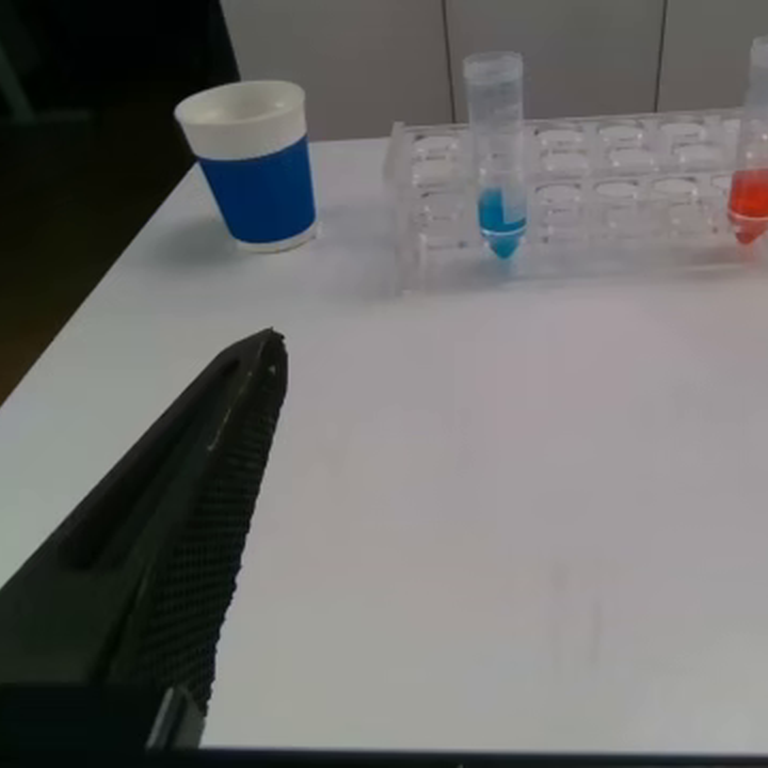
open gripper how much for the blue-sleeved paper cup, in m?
0.065 m
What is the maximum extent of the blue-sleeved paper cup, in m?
0.105 m
